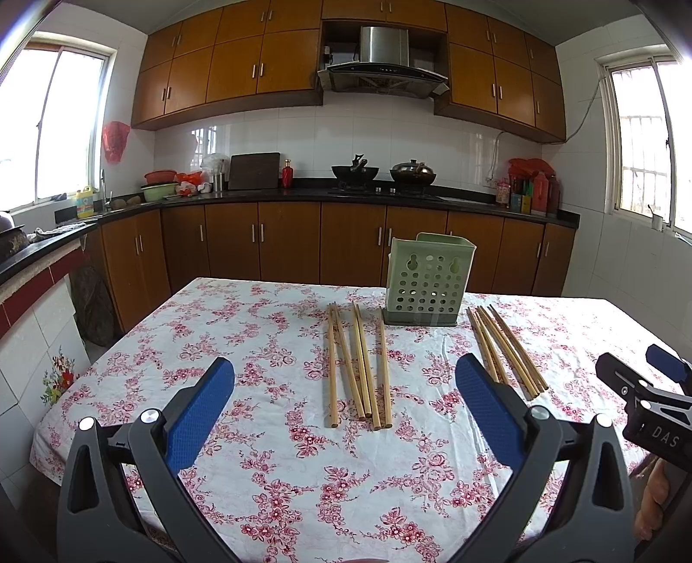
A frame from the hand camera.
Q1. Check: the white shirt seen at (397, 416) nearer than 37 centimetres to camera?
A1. I can't find the white shirt in this picture.

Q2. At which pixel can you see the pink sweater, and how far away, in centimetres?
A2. There isn't a pink sweater in this view.

Q3. Locate the green perforated holder with one point.
A3. (426, 282)

